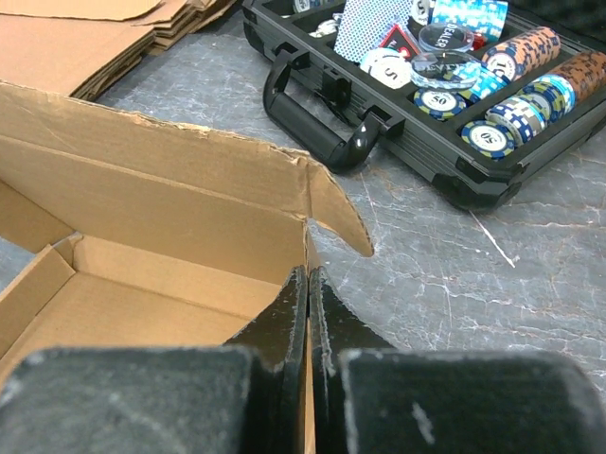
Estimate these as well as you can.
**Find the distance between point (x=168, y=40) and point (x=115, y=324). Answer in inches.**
Just about 13.9 inches.

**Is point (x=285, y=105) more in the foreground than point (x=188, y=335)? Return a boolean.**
false

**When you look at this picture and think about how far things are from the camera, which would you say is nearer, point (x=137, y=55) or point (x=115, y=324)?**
Point (x=115, y=324) is closer to the camera.

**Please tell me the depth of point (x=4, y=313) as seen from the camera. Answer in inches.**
Approximately 10.2 inches.

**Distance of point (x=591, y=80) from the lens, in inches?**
Maybe 13.1 inches.

